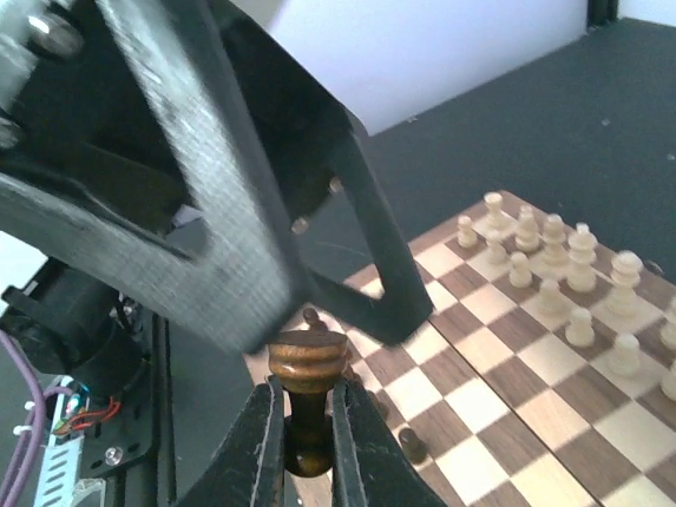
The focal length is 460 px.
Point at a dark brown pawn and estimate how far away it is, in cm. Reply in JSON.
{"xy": [414, 448], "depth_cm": 28.0}
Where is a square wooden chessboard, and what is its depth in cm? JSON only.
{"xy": [540, 439], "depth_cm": 26.7}
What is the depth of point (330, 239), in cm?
50.9
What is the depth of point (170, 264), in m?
0.073
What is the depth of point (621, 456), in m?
0.247
